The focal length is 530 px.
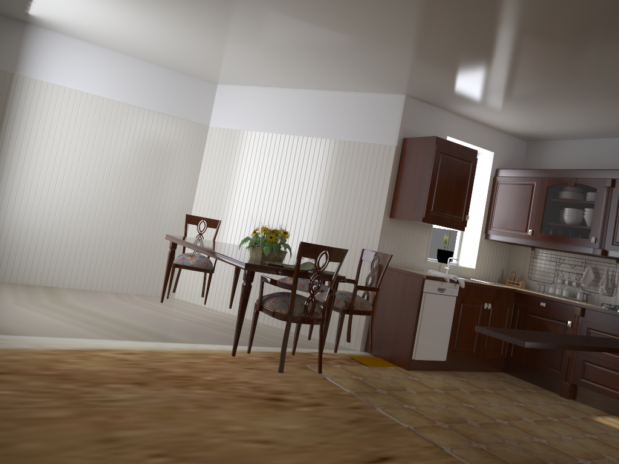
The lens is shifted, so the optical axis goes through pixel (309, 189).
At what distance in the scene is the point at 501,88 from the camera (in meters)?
4.41

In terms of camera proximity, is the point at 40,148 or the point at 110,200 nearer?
the point at 40,148

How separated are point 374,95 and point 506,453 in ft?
11.0

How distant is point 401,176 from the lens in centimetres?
504

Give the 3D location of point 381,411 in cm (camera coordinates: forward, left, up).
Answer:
(329, -44, -137)

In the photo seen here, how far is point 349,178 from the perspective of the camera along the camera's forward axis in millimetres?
5226

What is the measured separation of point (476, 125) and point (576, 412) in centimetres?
286

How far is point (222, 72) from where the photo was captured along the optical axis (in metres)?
5.57

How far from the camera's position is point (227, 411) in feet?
9.25

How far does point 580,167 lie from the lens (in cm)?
550

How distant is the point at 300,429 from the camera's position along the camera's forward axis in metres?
2.77

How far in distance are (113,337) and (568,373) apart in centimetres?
373

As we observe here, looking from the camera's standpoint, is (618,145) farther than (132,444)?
Yes

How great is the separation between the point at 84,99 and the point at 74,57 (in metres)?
0.43

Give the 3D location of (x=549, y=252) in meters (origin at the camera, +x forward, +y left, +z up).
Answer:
(5.60, -2.51, -0.67)

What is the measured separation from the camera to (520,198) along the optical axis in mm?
5486

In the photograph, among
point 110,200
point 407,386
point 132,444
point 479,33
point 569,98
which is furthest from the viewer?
point 110,200

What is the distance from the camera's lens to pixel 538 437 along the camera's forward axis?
3.33 meters

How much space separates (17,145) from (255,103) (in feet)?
7.78

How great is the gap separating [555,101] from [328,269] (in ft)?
8.25

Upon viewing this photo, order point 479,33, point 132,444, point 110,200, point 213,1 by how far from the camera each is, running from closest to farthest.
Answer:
point 132,444 → point 479,33 → point 213,1 → point 110,200

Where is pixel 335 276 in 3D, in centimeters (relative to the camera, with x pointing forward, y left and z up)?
(320, -16, -52)

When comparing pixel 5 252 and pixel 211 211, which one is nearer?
pixel 5 252
